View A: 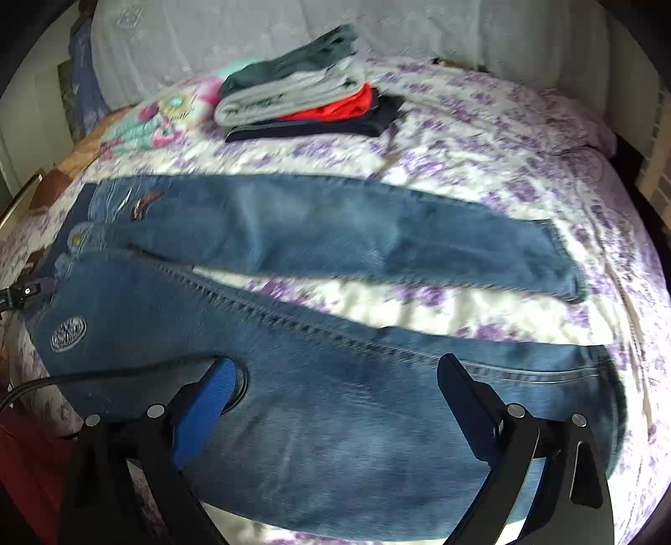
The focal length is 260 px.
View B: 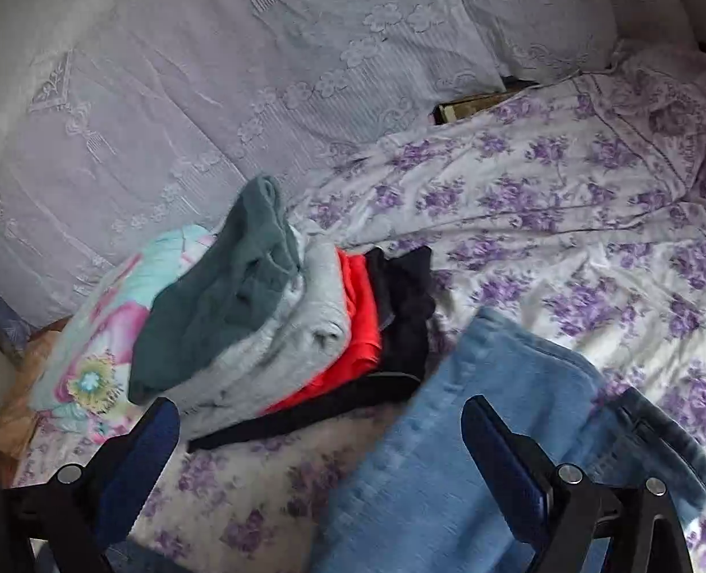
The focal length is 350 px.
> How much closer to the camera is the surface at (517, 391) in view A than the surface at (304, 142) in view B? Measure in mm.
390 millimeters
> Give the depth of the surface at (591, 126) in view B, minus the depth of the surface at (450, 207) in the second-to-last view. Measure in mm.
121 millimeters
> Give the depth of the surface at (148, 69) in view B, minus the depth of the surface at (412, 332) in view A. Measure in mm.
291 millimeters
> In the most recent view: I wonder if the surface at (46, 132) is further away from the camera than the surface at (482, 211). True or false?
true
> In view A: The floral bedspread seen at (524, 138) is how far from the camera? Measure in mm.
about 372 millimeters
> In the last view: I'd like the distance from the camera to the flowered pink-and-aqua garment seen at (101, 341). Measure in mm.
about 435 millimeters
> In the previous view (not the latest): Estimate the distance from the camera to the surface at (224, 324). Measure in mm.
about 163 millimeters
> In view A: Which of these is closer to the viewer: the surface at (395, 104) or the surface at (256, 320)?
the surface at (256, 320)
